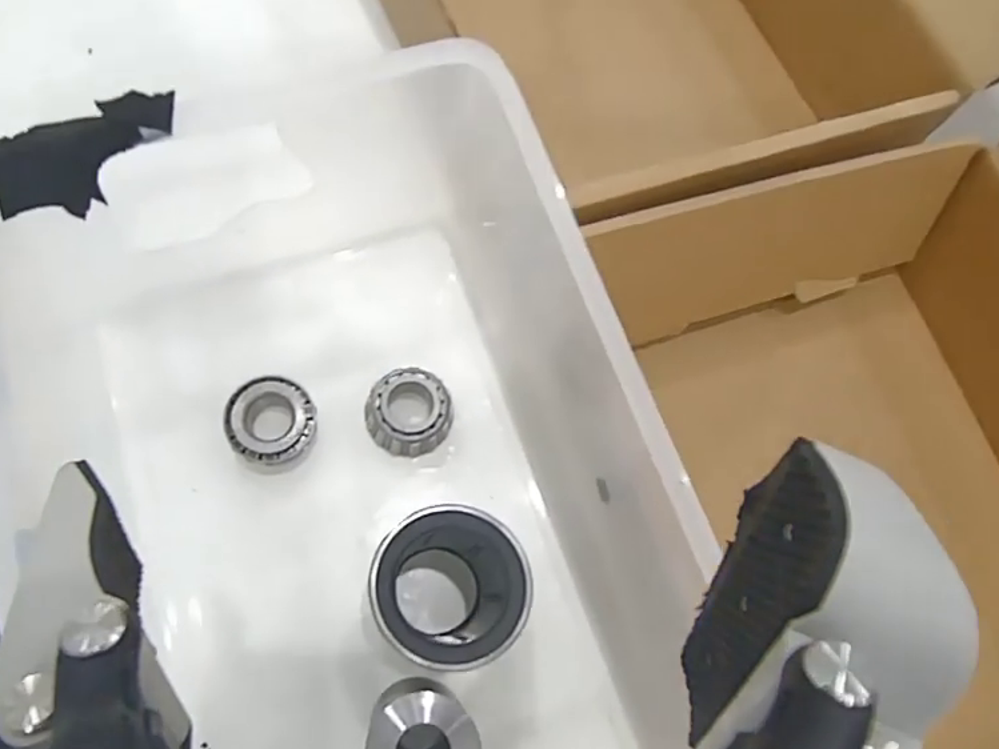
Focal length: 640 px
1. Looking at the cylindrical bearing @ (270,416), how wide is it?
3.8 centimetres
